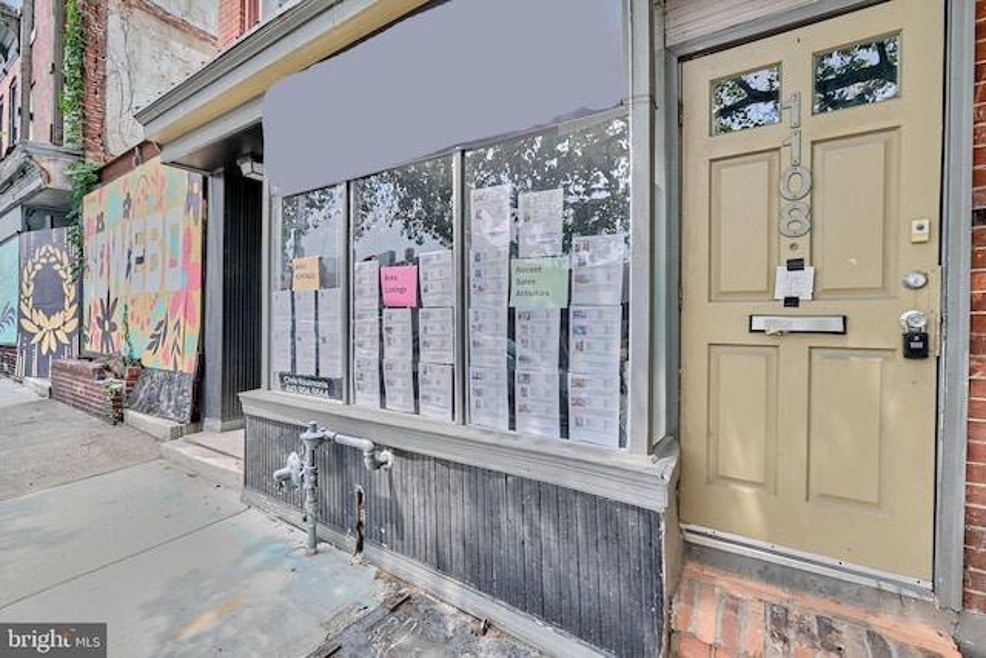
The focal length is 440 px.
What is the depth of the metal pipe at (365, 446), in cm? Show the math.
Opposite edges: (326, 434), (393, 465)
Physical size ≈ 38.8 cm
Size in pixels = √((393 − 326)² + (465 − 434)²) = 74 px
Depth = focal length × physical size / size in pixels = 440 × 38.8 / 74 = 230.7 cm
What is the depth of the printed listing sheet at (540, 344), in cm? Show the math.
Opposite edges: (537, 308), (537, 370)
Physical size ≈ 28.2 cm
Size in pixels = 370 − 308 = 62 px
Depth = focal length × physical size / size in pixels = 440 × 28.2 / 62 = 200.1 cm
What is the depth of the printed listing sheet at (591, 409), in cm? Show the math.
Opposite edges: (594, 373), (594, 444)
Physical size ≈ 29.9 cm
Size in pixels = 444 − 373 = 71 px
Depth = focal length × physical size / size in pixels = 440 × 29.9 / 71 = 185.3 cm
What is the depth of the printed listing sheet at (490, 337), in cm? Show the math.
Opposite edges: (488, 305), (488, 367)
Physical size ≈ 30.4 cm
Size in pixels = 367 − 305 = 62 px
Depth = focal length × physical size / size in pixels = 440 × 30.4 / 62 = 215.7 cm
